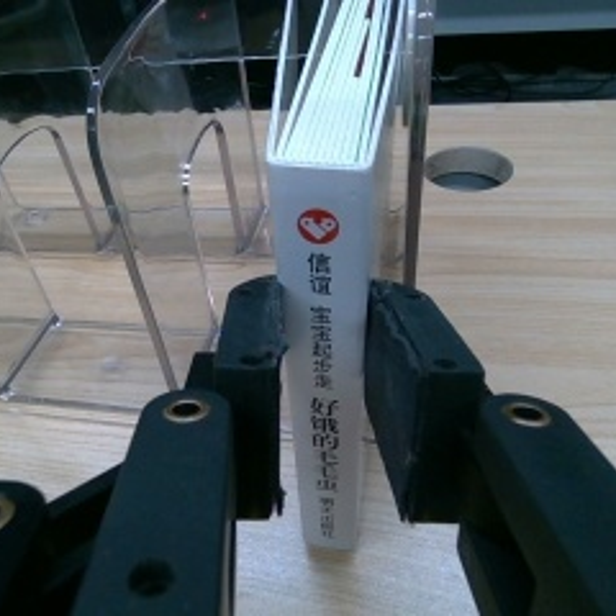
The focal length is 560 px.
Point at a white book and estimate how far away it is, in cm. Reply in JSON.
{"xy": [329, 109], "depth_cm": 9.0}
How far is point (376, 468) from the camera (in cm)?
19.1
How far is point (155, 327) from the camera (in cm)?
17.6
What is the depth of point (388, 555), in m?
0.17
